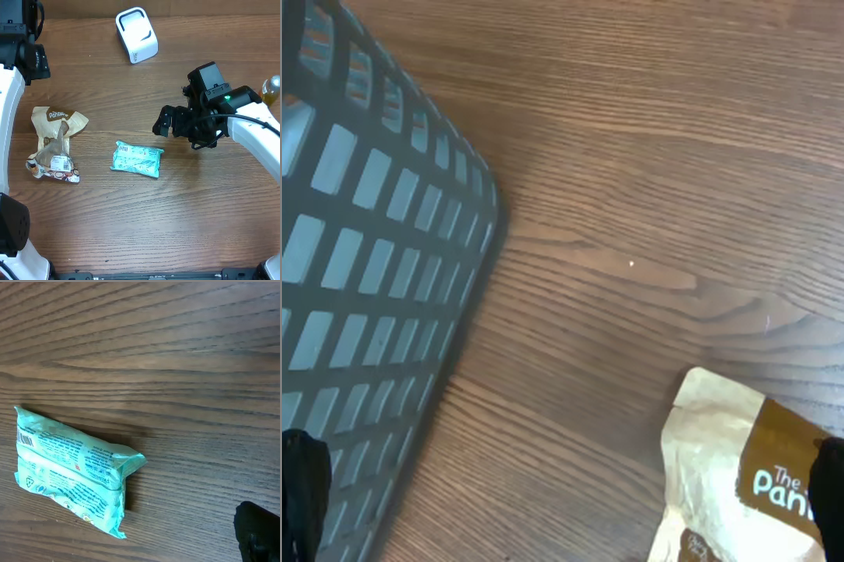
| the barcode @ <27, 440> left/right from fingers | left 7.4 cm |
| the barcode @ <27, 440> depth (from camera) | 21.1 cm |
